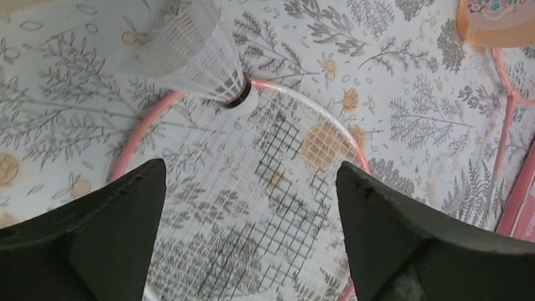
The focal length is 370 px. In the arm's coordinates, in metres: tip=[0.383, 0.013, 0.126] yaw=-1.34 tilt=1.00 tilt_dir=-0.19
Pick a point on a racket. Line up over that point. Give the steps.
Racket: pixel (248, 269)
Spot straight below the gripper: (158, 151)
Gap right in the image ≈ 0.074 m
Gap up in the image ≈ -0.095 m
Image right, in the arm's axes = (cos(yaw), sin(yaw)) = (cos(-1.34), sin(-1.34)) = (0.229, -0.973)
Image up, in the arm's axes = (-sin(yaw), cos(yaw)) = (0.973, 0.229)
Move = gap right * image right + gap up * image up = 0.074 * (0.229, -0.973) + (-0.095) * (0.973, 0.229) = (-0.075, -0.094) m
New position = tip + move = (0.383, 0.013) + (-0.075, -0.094) = (0.308, -0.081) m
Length of the move = sqrt((-0.075)^2 + (-0.094)^2) = 0.120 m
Already lined up (within 0.02 m)? 0.120 >= 0.02, so no
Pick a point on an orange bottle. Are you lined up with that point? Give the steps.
Orange bottle: pixel (507, 12)
Spot straight below the gripper: (158, 151)
Gap right in the image ≈ 0.346 m
Gap up in the image ≈ 0.140 m
Image right, in the arm's axes = (cos(yaw), sin(yaw)) = (cos(-1.34), sin(-1.34)) = (0.229, -0.973)
Image up, in the arm's axes = (-sin(yaw), cos(yaw)) = (0.973, 0.229)
Move = gap right * image right + gap up * image up = 0.346 * (0.229, -0.973) + 0.140 * (0.973, 0.229) = (0.215, -0.305) m
New position = tip + move = (0.383, 0.013) + (0.215, -0.305) = (0.598, -0.292) m
Length of the move = sqrt(0.215^2 + (-0.305)^2) = 0.373 m
Lined up (within 0.02 m)? 0.373 >= 0.02, so no
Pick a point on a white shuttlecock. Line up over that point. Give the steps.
White shuttlecock: pixel (190, 55)
Spot straight below the gripper: (158, 151)
Gap right in the image ≈ -0.001 m
Gap up in the image ≈ 0.056 m
Image right, in the arm's axes = (cos(yaw), sin(yaw)) = (cos(-1.34), sin(-1.34)) = (0.229, -0.973)
Image up, in the arm's axes = (-sin(yaw), cos(yaw)) = (0.973, 0.229)
Move = gap right * image right + gap up * image up = -0.001 * (0.229, -0.973) + 0.056 * (0.973, 0.229) = (0.054, 0.014) m
New position = tip + move = (0.383, 0.013) + (0.054, 0.014) = (0.437, 0.027) m
Length of the move = sqrt(0.054^2 + 0.014^2) = 0.056 m
Already lined up (within 0.02 m)? 0.056 >= 0.02, so no
